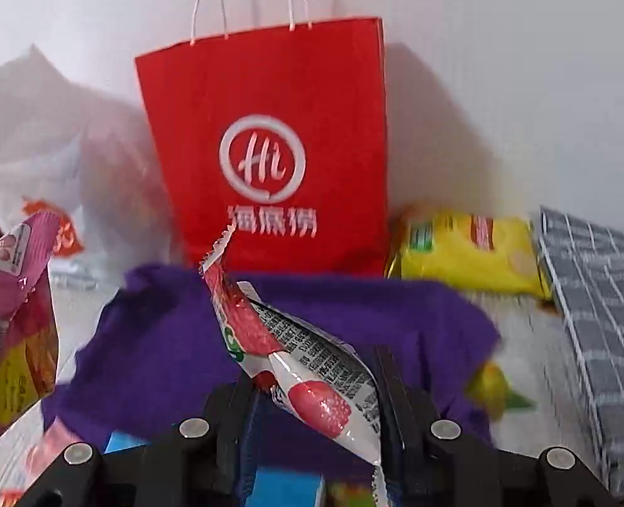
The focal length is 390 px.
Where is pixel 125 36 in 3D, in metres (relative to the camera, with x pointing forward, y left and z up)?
(0.386, 0.232, 0.270)

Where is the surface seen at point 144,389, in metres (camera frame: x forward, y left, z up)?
(0.324, 0.157, -0.126)

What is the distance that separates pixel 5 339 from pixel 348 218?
0.977ft

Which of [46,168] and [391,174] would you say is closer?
[46,168]

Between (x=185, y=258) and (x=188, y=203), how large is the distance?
0.335ft

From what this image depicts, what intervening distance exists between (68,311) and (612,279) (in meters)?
0.672

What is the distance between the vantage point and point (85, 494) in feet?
0.178

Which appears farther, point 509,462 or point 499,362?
point 499,362

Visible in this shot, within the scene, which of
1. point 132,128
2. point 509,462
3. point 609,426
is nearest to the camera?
point 509,462

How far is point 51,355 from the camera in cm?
13.6

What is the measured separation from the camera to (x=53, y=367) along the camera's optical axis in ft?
0.448

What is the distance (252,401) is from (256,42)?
281mm

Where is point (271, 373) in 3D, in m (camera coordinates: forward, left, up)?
(0.091, 0.010, -0.029)

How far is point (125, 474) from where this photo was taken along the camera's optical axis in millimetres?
67

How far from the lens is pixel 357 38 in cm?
25.8

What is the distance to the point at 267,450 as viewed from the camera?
27.3 cm

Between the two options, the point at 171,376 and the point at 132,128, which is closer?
the point at 171,376

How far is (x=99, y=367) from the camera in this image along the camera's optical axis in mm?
316

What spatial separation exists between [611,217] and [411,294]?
339 millimetres

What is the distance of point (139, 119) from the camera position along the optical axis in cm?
45.4

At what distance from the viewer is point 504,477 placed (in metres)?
0.065

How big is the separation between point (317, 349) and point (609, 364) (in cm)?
30.3

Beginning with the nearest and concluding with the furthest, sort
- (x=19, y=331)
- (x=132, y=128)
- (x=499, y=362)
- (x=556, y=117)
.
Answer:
(x=19, y=331), (x=499, y=362), (x=556, y=117), (x=132, y=128)
